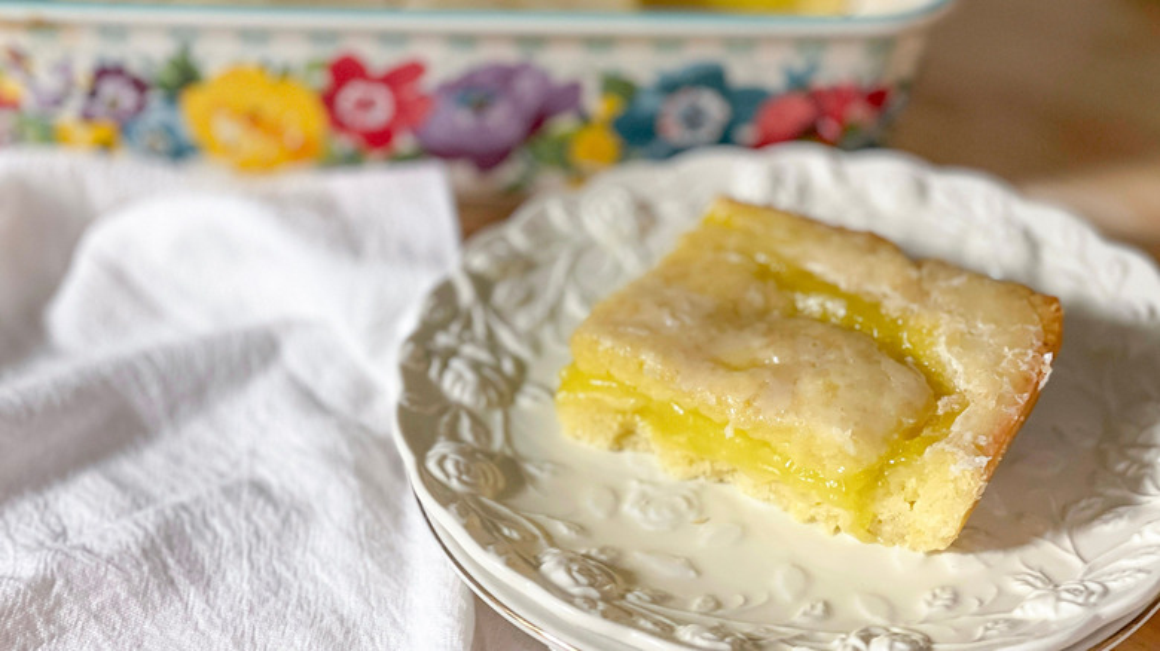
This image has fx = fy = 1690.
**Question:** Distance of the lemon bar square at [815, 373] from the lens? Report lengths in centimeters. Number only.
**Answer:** 27.8

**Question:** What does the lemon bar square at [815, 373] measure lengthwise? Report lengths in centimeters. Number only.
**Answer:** 7.8

